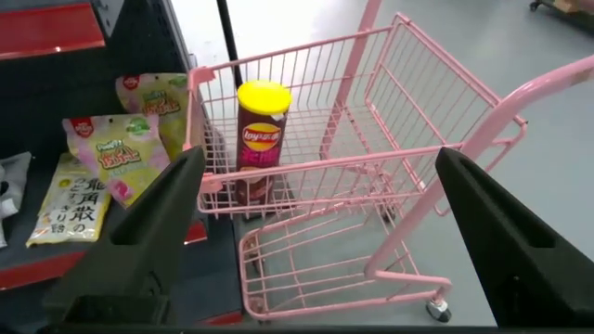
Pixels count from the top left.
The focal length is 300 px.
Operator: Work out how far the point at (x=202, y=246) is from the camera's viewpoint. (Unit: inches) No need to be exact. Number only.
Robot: 38
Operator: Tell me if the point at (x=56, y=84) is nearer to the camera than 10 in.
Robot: nope
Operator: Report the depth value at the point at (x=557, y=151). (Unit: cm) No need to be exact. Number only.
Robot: 146
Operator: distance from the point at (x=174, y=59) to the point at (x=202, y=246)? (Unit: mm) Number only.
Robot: 575
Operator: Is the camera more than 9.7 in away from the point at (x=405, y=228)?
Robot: yep
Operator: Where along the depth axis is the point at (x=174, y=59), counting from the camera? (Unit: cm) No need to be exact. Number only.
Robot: 66
